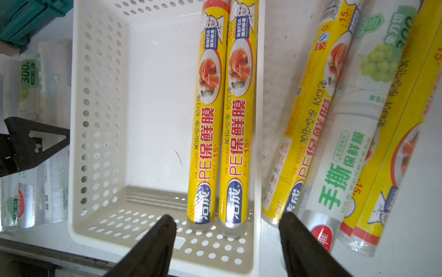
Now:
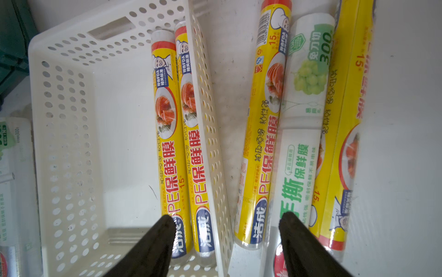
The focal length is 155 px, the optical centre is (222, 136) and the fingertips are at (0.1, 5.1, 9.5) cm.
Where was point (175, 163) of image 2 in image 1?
[213, 131]
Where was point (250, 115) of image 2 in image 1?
[302, 94]
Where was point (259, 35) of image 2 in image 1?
[327, 10]
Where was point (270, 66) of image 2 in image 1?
[335, 45]
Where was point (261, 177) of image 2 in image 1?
[304, 159]
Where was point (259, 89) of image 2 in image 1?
[318, 68]
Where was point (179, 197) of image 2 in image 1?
[211, 165]
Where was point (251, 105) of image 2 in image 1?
[305, 84]
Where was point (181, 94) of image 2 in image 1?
[229, 60]
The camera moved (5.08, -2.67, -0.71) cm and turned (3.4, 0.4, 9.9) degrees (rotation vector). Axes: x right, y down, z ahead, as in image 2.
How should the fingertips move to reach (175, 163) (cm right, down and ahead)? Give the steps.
Match in image 1: (213, 131)
Lens distortion: small
With the camera's turn undone = (213, 131) rotated by (-3.4, -0.4, -9.9) degrees = (212, 142)
Disparity in x = 212 − 175 = 37 px
Pixels from centre = 212 − 222 = -10 px
Depth = (focal length × move right − pixels from centre × move ahead) ÷ disparity = (155 × 5.08 − (-10) × (-0.71)) ÷ 37 = (787.4 − 7.1) ÷ 37 = 780.3 ÷ 37 = 21.1 cm
Right of the camera ≈ -6.3 cm
Down from the camera ≈ 3.4 cm
From the fingertips = (right, down, depth) − fingertips = (-6.3, 3.4, 21.1) − (0.1, 5.1, 9.5) = (-6.4, -1.7, 11.6) cm
If I closed now, would that point be between the fingertips? no
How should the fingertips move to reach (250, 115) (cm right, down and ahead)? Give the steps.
Match in image 1: (302, 94)
Lens distortion: small
With the camera's turn undone = (302, 94) rotated by (-3.4, -0.4, -9.9) degrees = (292, 91)
Disparity in x = 292 − 250 = 42 px
Pixels from centre = 292 − 222 = 70 px
Depth = (focal length × move right − pixels from centre × move ahead) ÷ disparity = (155 × 5.08 − 70 × (-0.71)) ÷ 42 = (787.4 − (-49.7)) ÷ 42 = 837.1 ÷ 42 = 19.9 cm
Right of the camera ≈ 3.6 cm
Down from the camera ≈ -2.5 cm
From the fingertips = (right, down, depth) − fingertips = (3.6, -2.5, 19.9) − (0.1, 5.1, 9.5) = (3.5, -7.6, 10.4) cm
If I closed now, would that point be between the fingertips? no
